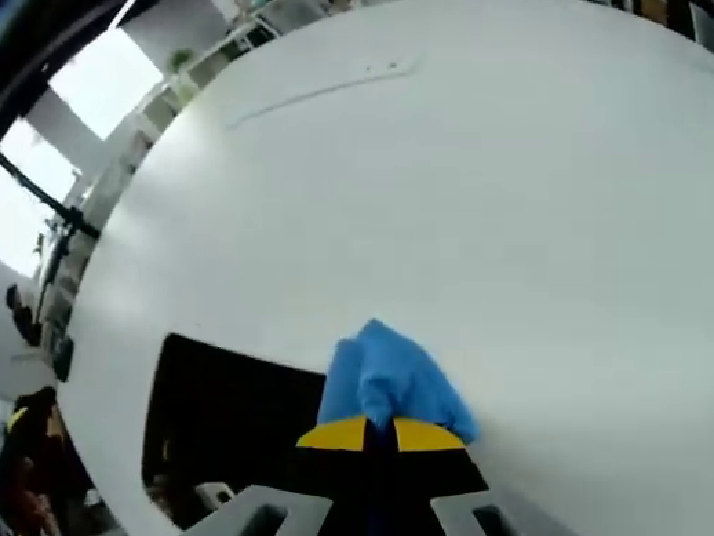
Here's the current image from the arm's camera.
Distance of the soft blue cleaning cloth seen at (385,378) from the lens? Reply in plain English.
About 11.2 cm.
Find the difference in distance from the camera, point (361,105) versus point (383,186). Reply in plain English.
Estimated 6.9 cm.
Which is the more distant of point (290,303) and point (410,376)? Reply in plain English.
Looks like point (290,303).
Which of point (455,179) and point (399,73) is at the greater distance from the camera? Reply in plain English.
point (399,73)
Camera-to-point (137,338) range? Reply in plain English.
Roughly 24.4 cm from the viewpoint.
